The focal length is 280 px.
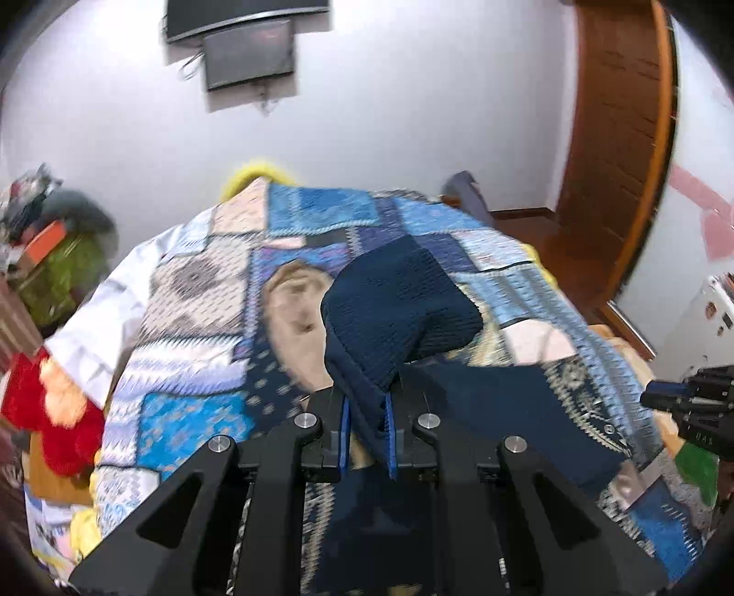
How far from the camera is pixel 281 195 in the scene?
2.049 ft

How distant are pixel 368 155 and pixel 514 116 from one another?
1048 millimetres

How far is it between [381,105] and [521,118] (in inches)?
39.33

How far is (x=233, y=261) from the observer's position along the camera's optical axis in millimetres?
510

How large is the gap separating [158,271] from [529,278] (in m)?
0.735

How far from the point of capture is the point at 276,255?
0.545m

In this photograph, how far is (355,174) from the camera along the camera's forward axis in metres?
1.389

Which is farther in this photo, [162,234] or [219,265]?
[162,234]

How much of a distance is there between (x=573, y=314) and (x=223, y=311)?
59.3cm

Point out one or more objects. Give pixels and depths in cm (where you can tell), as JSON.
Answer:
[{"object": "wall screen", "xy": [248, 55]}, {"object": "garment", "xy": [395, 312]}, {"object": "blue patchwork cover", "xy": [193, 321], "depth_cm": 40.9}, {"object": "wooden door", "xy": [615, 151]}]

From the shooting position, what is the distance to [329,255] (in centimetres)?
56.4

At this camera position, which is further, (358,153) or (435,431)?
(358,153)

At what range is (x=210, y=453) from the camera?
0.192 feet

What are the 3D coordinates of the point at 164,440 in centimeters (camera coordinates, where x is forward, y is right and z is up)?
(25.7, -26.2, -18.8)

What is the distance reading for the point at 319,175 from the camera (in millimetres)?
1331

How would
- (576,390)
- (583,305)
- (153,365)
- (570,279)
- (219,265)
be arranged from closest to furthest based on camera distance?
(576,390)
(153,365)
(219,265)
(583,305)
(570,279)

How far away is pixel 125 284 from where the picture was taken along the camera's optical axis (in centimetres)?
47.0

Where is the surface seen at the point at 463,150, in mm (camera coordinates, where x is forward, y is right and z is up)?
(1459, 573, 867)
